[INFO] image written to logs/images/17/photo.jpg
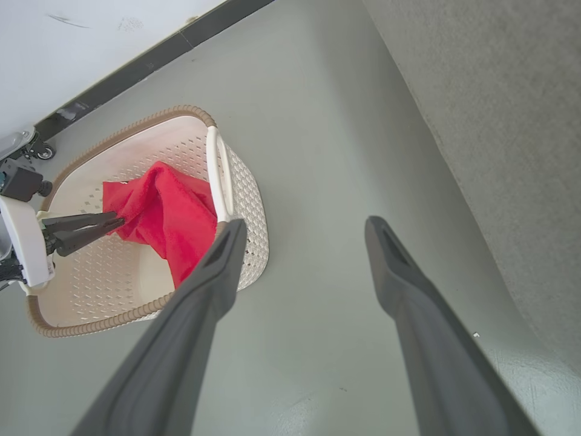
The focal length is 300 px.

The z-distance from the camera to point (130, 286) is 48.9 cm.
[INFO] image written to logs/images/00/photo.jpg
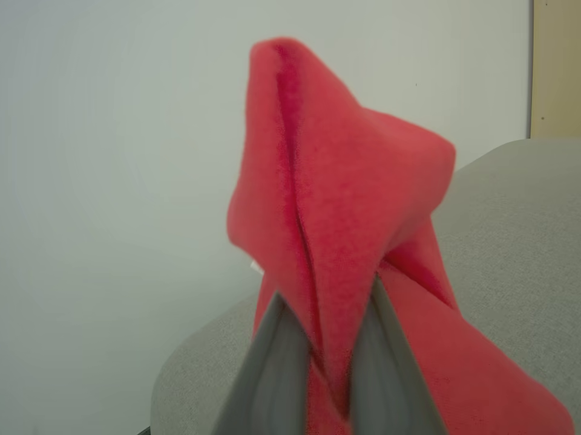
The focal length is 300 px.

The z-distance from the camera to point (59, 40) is 43.2 cm.
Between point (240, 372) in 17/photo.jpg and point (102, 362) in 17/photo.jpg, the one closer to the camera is point (240, 372) in 17/photo.jpg.
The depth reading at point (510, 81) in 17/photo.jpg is 11.5 cm.
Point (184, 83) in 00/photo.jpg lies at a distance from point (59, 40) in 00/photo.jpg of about 17.7 cm.
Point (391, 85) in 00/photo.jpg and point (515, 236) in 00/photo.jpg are 62.0 cm apart.
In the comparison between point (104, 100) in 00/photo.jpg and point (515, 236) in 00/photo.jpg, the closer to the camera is point (515, 236) in 00/photo.jpg.
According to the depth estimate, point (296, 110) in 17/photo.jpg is 52.8 cm from the camera.
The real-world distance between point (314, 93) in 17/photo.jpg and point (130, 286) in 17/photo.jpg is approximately 45.5 cm.
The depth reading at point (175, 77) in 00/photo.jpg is 52.8 cm.
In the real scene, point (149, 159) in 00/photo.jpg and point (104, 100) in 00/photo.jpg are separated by 11.2 cm, point to point.
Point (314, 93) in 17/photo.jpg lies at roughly 52.5 cm from the camera.
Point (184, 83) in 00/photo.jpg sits 53.8 cm from the camera.
